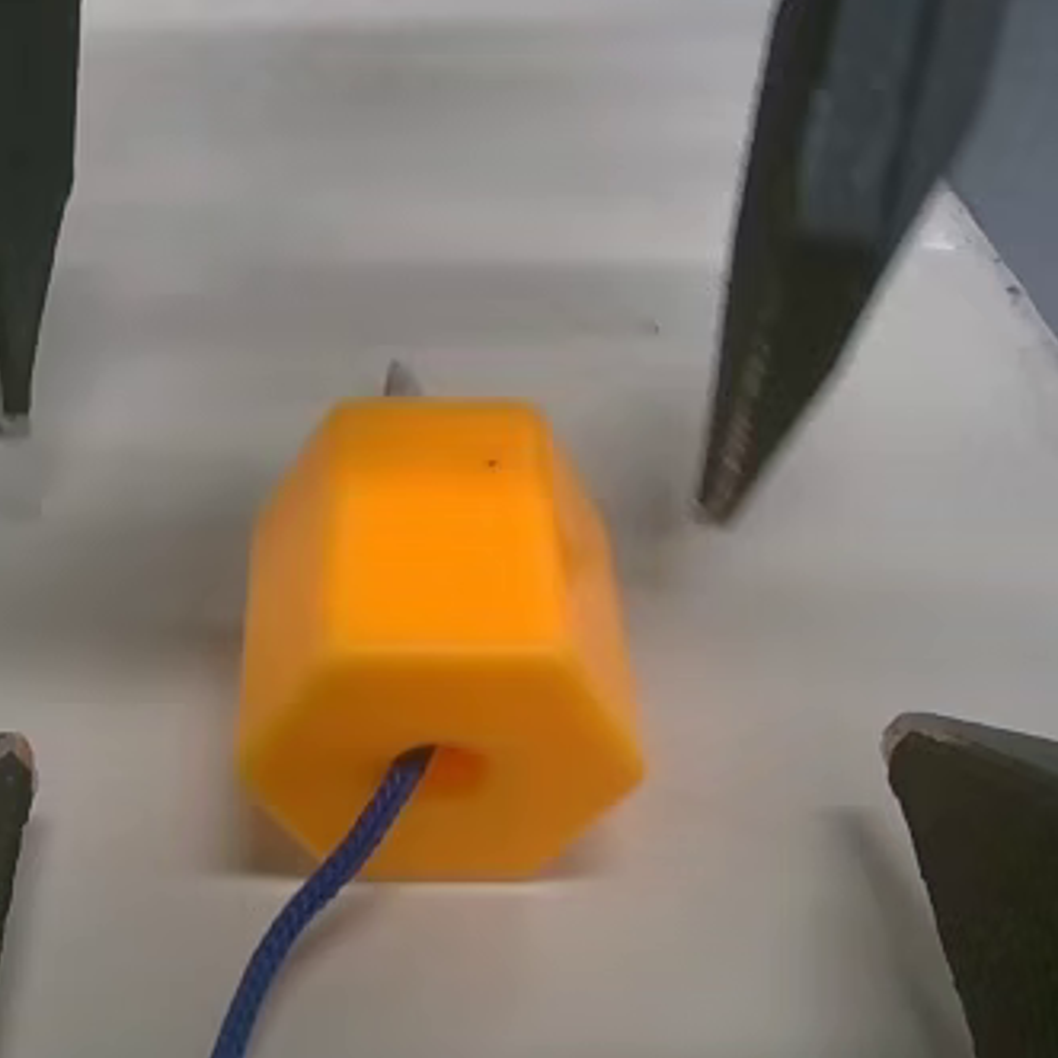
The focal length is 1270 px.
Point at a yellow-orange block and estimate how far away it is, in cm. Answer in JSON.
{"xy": [433, 631], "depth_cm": 8.8}
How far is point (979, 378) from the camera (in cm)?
15.6
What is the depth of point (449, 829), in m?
0.100
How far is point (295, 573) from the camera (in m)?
0.098
